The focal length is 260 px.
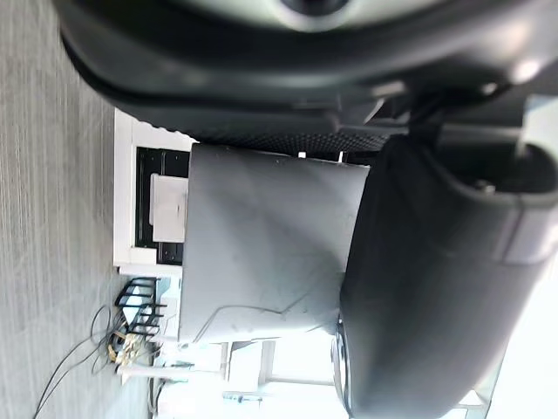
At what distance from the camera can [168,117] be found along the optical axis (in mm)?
57

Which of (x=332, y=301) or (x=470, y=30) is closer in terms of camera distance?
(x=470, y=30)

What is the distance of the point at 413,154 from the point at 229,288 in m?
0.061

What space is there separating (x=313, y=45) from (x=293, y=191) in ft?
0.150

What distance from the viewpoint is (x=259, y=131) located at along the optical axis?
6.1 centimetres

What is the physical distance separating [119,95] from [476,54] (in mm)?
63

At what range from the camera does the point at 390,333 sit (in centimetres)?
5.5

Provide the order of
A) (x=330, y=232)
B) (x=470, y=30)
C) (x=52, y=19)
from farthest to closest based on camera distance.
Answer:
(x=52, y=19) → (x=330, y=232) → (x=470, y=30)

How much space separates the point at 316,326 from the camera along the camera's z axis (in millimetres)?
81

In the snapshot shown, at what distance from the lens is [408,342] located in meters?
0.053

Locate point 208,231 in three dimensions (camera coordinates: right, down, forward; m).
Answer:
(-0.025, 0.002, 0.078)

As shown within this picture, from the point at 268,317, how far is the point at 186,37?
0.071 meters

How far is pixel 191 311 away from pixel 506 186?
0.273ft

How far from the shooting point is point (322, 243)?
3.19 inches

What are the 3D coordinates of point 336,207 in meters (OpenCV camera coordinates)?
(0.014, -0.005, 0.082)

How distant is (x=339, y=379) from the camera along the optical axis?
79 millimetres

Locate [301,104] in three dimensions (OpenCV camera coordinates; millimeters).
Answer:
(2, -22, 48)

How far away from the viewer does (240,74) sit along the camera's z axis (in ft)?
0.142

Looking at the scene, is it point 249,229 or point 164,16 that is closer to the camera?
point 164,16

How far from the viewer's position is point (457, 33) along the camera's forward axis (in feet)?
0.116

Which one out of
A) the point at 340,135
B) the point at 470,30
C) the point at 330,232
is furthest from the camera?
the point at 330,232

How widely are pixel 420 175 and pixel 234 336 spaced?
2.73 inches
